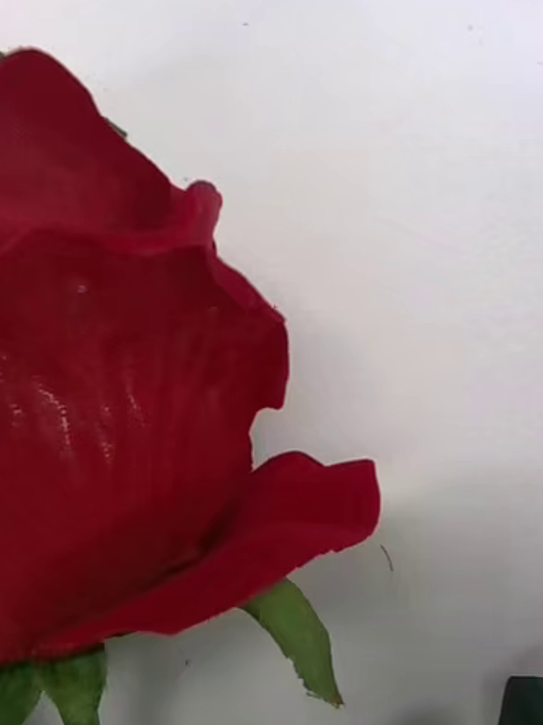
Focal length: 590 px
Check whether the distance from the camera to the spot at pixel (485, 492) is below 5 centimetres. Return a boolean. False
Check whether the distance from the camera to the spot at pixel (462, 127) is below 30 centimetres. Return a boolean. True
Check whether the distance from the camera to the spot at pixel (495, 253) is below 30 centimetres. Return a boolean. True
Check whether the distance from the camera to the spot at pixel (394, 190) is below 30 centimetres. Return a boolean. True
